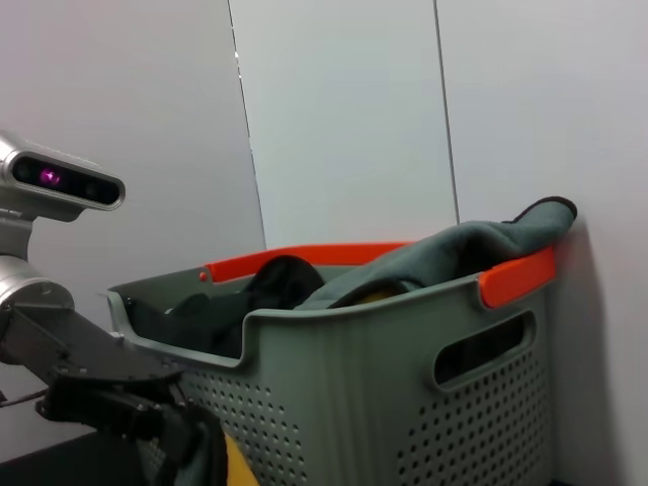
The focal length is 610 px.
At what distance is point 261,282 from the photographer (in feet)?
2.23

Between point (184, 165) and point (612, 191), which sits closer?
point (612, 191)

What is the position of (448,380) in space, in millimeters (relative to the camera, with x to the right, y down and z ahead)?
(75, 87, 395)

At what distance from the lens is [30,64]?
708 mm

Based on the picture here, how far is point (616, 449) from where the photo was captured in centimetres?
47.4

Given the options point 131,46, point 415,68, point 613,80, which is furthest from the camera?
point 131,46

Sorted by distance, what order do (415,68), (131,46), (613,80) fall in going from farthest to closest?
(131,46)
(415,68)
(613,80)

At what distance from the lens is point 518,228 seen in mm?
441

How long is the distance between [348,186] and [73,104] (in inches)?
13.56

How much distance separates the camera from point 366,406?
0.35 meters

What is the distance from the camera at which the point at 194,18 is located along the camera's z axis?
32.82 inches

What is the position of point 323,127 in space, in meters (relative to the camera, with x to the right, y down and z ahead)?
(-0.009, -0.143, 0.744)

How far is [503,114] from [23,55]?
1.762ft

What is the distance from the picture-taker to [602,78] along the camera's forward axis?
0.45 metres

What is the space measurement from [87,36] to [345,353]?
1.936 ft

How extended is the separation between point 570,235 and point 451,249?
0.431 ft

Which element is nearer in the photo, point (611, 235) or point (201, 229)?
point (611, 235)

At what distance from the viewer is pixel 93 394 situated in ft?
1.10

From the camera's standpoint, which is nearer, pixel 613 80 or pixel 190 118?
pixel 613 80

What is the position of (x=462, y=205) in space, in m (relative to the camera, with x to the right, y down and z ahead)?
(0.123, -0.037, 0.575)

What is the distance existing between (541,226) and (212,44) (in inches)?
22.71

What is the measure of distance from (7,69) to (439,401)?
1.987 ft

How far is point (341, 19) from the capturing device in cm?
68.5
